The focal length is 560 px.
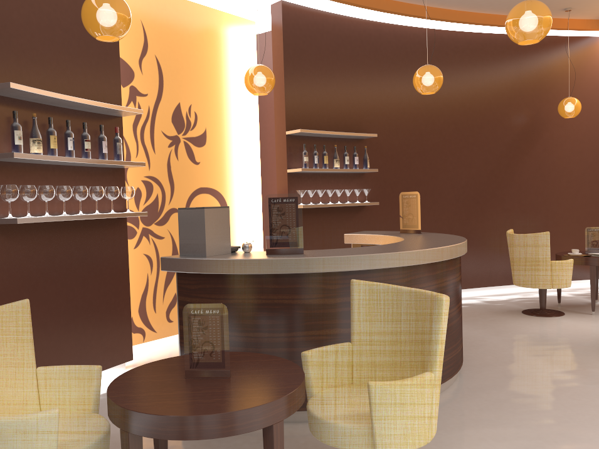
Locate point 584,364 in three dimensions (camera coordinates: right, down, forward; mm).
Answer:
(2410, 1184, 4737)

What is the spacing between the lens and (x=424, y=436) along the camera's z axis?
2.48m

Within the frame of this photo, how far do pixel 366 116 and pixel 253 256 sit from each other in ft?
13.6

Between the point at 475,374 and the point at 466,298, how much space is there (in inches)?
138

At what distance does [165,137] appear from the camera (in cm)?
612

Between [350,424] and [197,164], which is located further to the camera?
[197,164]

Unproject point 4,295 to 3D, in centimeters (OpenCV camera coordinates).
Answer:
(-200, 48, 375)

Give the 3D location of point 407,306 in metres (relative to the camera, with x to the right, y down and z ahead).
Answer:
(0.57, 0.43, 2.93)

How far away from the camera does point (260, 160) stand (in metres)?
7.84

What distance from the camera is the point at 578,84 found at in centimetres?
846

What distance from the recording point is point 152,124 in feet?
19.6

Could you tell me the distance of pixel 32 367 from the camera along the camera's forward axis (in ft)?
8.95

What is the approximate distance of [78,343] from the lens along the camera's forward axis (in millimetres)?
4381

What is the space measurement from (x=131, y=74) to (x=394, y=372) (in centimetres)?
431

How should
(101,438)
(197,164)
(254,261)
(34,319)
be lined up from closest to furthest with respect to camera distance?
(101,438)
(254,261)
(34,319)
(197,164)

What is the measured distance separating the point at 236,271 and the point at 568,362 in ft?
10.2

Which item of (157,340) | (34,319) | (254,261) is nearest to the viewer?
(254,261)

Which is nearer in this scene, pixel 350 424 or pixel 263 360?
pixel 350 424

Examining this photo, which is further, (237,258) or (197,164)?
(197,164)

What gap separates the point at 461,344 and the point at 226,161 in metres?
3.63

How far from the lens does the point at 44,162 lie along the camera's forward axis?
398 cm

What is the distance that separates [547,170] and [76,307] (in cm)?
697

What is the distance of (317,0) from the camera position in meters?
6.74
